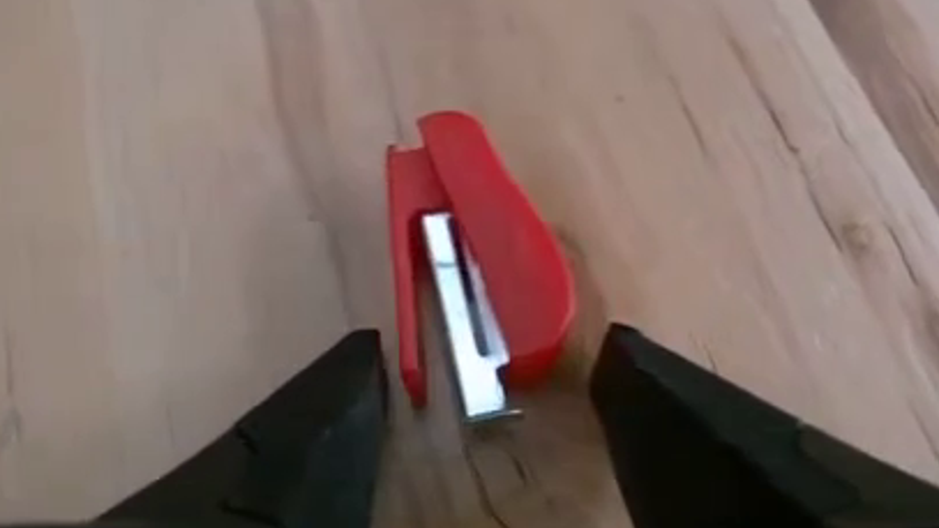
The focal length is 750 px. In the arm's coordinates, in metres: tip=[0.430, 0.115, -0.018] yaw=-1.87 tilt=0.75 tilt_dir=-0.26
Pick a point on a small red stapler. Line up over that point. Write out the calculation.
Small red stapler: at (483, 277)
Where the gripper would land: (502, 358)
Offset right in the picture ≈ -0.004 m
Offset up in the picture ≈ 0.005 m
Picture right, in the arm's axes = (cos(yaw), sin(yaw)) = (cos(-1.87), sin(-1.87)) = (-0.295, -0.956)
Picture up, in the arm's axes = (-sin(yaw), cos(yaw)) = (0.956, -0.295)
Move = offset right * picture right + offset up * picture up = -0.004 * (-0.295, -0.956) + 0.005 * (0.956, -0.295) = (0.006, 0.002) m
Target = tip + move = (0.430, 0.115) + (0.006, 0.002) = (0.436, 0.117) m
Distance to move = sqrt(0.006^2 + 0.002^2) = 0.006 m
Lined up before moving (within 0.02 m)? 0.006 < 0.02, so yes
